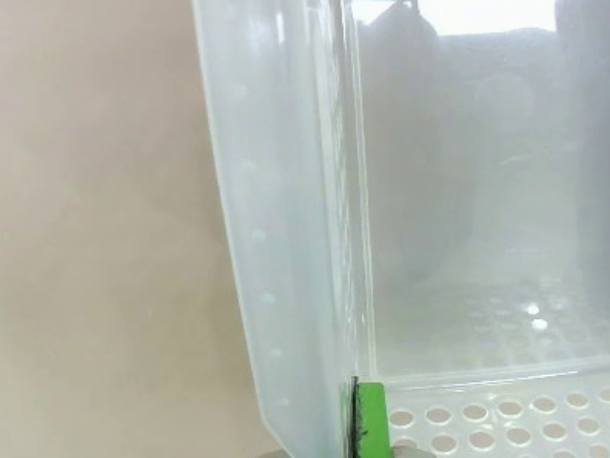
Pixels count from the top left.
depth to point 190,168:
0.168 meters
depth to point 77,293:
0.192 meters
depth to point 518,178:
0.171 meters
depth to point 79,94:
0.161 meters
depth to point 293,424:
0.096 meters
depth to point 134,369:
0.203 meters
